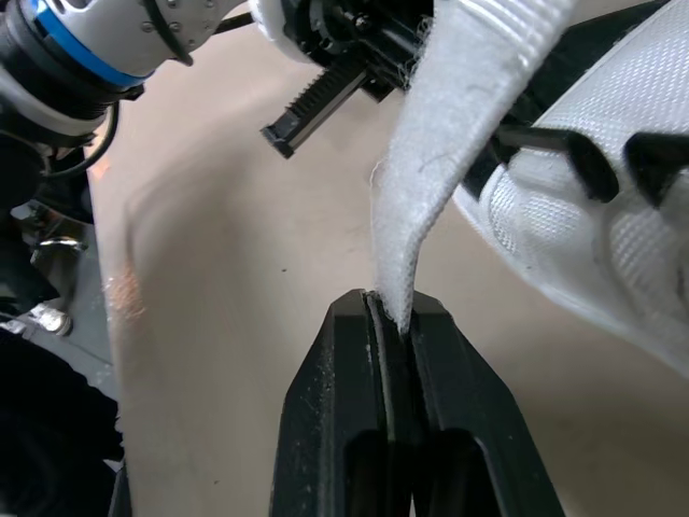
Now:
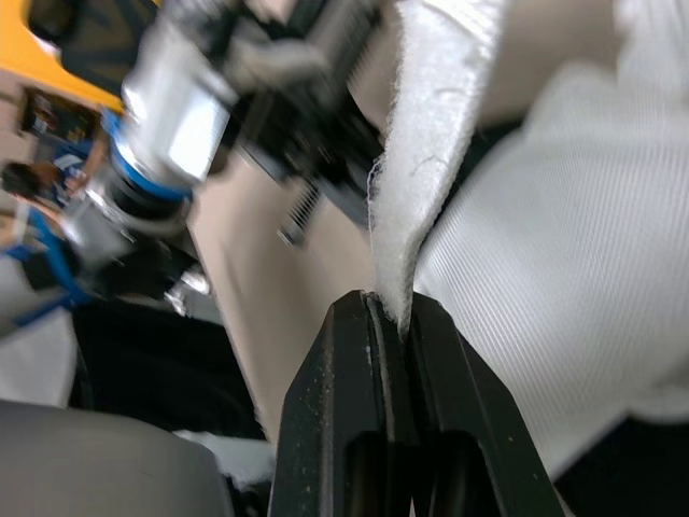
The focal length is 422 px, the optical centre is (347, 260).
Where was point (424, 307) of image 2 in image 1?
on the gripper
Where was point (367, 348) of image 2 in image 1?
on the gripper
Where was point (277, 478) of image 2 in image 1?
on the gripper
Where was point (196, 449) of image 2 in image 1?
out of view
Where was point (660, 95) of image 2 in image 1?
out of view
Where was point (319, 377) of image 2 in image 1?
on the gripper
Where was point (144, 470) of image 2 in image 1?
out of view
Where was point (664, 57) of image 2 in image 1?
out of view
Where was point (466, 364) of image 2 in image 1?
on the gripper
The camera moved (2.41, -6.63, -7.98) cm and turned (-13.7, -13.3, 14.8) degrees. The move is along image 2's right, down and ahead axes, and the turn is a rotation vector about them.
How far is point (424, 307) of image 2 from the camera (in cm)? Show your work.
In image 1: it moves with the camera, so can't triangulate
Depth ≈ 7.4 cm
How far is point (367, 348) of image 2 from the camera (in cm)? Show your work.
In image 1: it moves with the camera, so can't triangulate
Depth ≈ 6.6 cm
